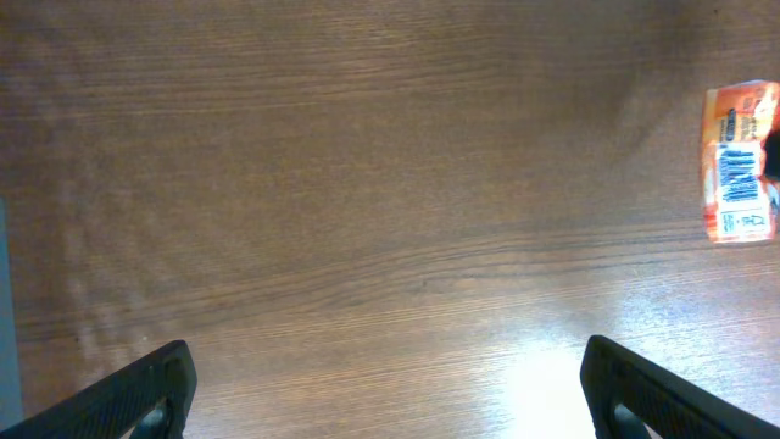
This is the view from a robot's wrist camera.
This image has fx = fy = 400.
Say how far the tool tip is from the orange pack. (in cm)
23.1

